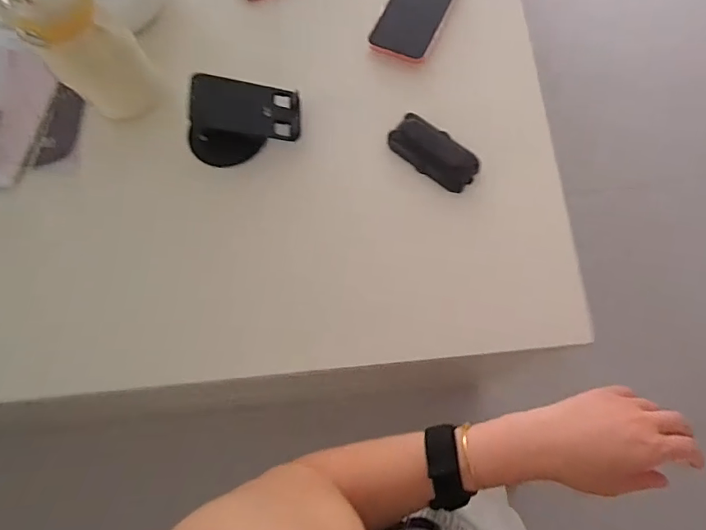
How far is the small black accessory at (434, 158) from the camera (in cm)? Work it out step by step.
Edges: (397, 125), (472, 182)
Real size ~ 10.8 cm
Size in the image = sqrt((472 - 397)**2 + (182 - 125)**2) = 94 px
Focal length ~ 470 px
Distance = focal length * real size / size in the image = 470 * 10.8 / 94 = 54.0 cm
